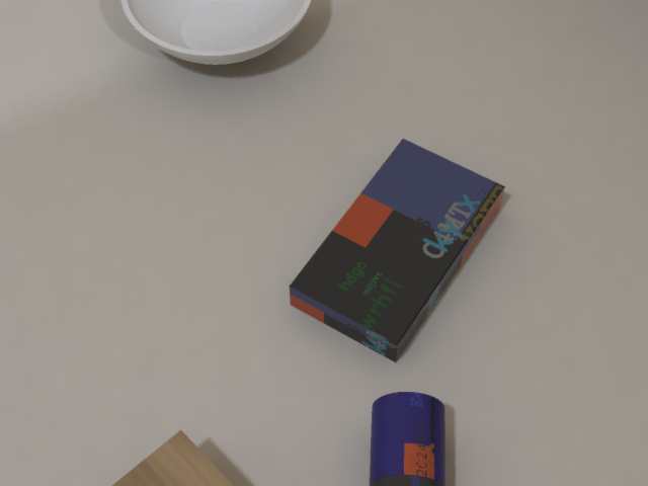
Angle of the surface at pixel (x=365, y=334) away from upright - 0 deg
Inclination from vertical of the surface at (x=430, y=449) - 56 deg
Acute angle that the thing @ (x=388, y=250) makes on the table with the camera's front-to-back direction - 32 deg
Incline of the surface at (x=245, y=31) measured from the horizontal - 0 deg
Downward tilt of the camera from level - 55 deg
